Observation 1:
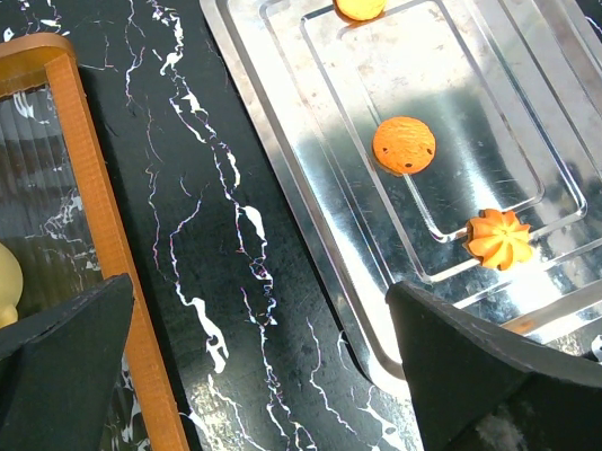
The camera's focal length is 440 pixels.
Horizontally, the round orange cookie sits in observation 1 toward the right.
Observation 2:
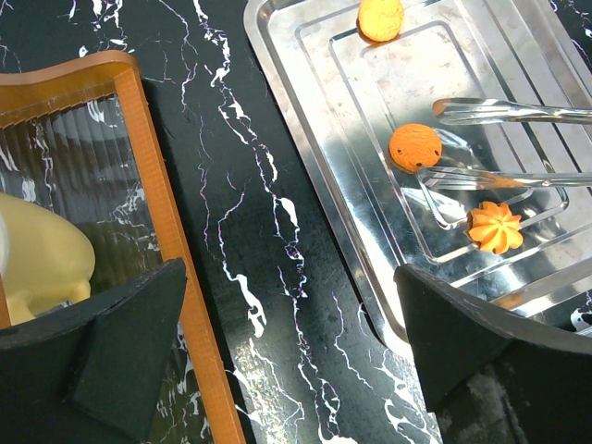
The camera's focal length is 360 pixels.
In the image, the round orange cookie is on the right.
